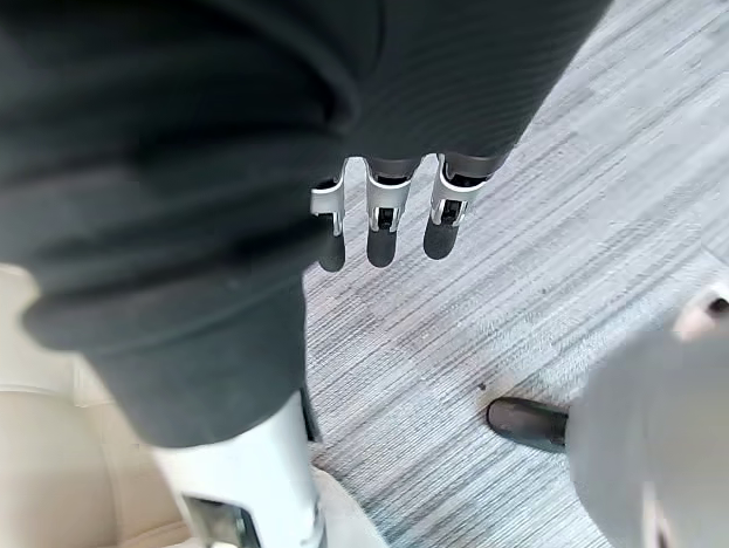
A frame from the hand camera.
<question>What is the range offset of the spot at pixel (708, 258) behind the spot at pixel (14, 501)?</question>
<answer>21.0 centimetres.</answer>
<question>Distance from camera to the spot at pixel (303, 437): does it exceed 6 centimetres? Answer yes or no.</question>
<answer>Yes.</answer>
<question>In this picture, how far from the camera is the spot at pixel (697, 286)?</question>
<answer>51.1 centimetres.</answer>
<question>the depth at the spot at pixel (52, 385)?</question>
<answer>42.8 centimetres.</answer>
